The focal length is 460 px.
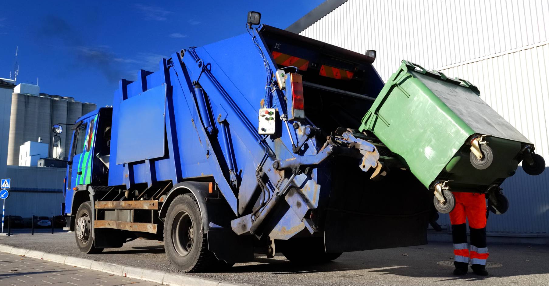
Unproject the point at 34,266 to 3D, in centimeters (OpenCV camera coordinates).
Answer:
(-360, 186, 684)

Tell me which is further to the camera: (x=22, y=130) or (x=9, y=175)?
(x=22, y=130)

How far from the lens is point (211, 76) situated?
5877 millimetres

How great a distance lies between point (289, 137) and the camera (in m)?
4.71

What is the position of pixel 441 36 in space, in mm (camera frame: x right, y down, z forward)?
(4525, -2884, 12554)

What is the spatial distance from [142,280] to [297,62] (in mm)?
3297

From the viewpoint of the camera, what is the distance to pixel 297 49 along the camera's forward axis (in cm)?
589

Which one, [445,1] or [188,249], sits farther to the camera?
[445,1]

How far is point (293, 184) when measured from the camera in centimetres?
460

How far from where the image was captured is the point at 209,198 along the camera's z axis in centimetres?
541

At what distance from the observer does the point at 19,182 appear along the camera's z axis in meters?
33.1

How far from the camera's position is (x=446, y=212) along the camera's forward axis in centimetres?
426

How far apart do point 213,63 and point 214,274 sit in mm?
2622

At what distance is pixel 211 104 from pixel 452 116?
9.54ft

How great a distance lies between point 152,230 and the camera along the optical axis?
6.34 metres

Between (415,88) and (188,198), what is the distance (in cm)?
293

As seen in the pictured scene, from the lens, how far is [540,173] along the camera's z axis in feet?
15.3

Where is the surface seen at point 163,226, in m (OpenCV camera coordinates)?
(-1.53, 1.15, 6.33)

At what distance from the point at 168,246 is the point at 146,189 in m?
1.30

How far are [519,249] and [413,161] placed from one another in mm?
6573

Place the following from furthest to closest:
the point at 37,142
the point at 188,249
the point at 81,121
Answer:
the point at 37,142 → the point at 81,121 → the point at 188,249

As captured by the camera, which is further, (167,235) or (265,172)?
(167,235)

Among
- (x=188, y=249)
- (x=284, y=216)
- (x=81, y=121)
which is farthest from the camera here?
(x=81, y=121)
